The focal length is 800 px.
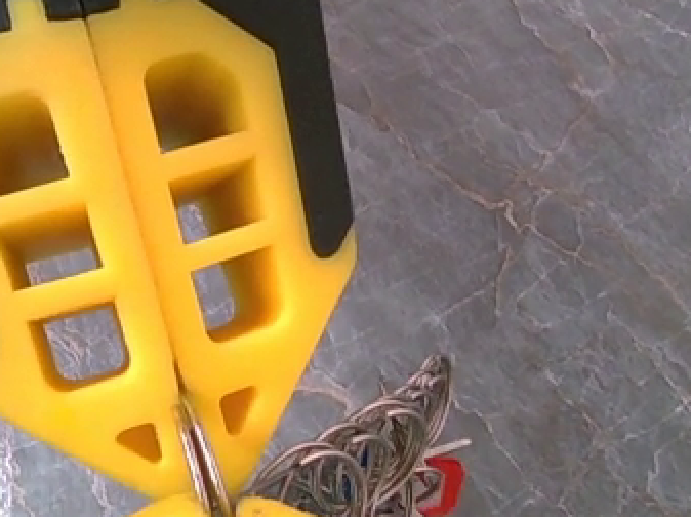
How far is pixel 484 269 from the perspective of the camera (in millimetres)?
282

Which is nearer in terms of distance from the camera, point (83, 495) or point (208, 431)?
point (208, 431)

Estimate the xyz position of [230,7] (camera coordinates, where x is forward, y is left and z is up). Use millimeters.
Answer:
(88, 13, 28)

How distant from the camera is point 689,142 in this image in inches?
12.29

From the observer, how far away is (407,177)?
1.002ft

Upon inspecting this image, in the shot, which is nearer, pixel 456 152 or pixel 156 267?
pixel 156 267

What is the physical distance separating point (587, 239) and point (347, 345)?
92mm

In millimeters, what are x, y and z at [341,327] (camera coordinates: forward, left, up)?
(270, 2, -23)

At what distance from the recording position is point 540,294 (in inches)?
10.91

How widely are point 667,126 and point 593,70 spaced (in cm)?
3.7

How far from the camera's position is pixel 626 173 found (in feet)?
0.999

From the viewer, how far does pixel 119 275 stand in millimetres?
89

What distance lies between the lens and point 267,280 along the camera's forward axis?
0.101 m

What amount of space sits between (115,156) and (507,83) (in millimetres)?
267

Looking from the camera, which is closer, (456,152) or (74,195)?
(74,195)

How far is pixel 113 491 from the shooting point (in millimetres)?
239

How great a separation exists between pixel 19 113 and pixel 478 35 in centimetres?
28.8
